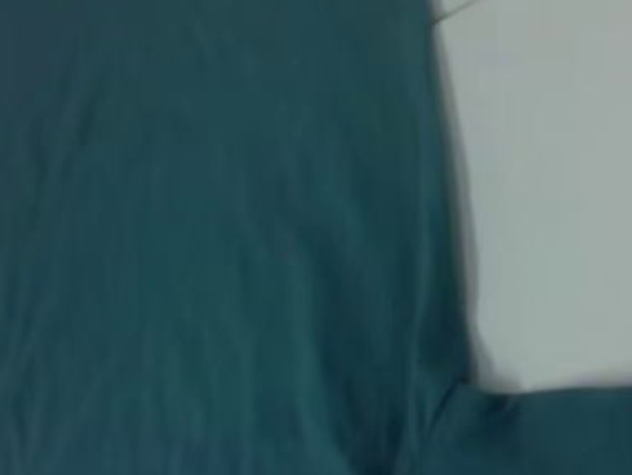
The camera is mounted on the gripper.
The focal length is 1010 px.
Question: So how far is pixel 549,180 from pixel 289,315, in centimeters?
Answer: Roughly 11.7 centimeters.

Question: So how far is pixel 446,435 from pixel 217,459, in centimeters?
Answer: Roughly 10.8 centimeters.

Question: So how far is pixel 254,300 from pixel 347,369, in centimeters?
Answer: Roughly 6.6 centimeters.

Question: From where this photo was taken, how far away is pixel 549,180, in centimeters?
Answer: It's 34.5 centimeters away.

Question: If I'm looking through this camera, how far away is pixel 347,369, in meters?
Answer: Pixel 347,369 sits about 0.366 meters away.

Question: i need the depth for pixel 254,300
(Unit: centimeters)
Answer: Maybe 41.6 centimeters.

